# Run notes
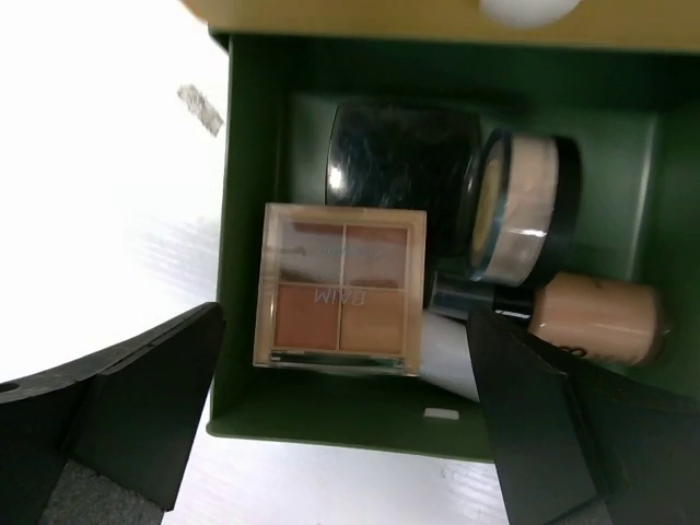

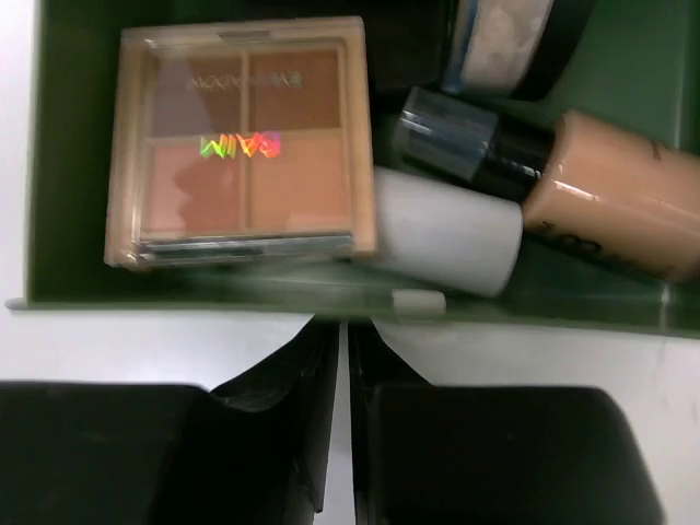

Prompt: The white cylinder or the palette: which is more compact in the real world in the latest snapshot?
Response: The white cylinder.

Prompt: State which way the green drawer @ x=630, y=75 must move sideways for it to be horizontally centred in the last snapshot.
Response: Left.

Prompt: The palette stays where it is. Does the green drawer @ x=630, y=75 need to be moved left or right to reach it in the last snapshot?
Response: Left.

